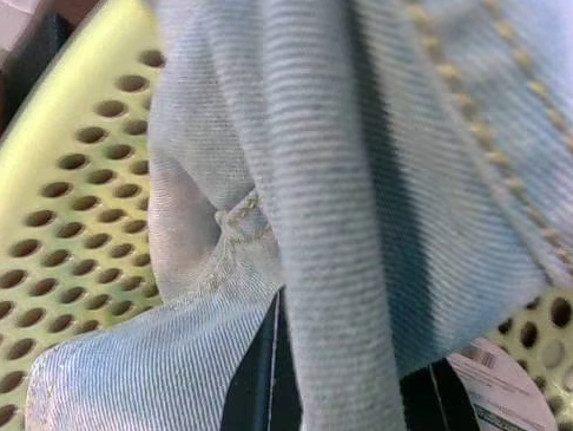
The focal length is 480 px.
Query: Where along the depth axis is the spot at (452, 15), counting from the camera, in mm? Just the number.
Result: 61
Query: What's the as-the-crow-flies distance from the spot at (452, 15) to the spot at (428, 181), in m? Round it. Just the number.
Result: 0.02
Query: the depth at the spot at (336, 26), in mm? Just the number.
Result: 61
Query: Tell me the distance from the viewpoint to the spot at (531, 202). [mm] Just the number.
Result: 61
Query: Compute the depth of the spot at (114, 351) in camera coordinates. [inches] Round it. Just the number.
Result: 5
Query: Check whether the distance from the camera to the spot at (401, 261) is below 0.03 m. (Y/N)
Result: N
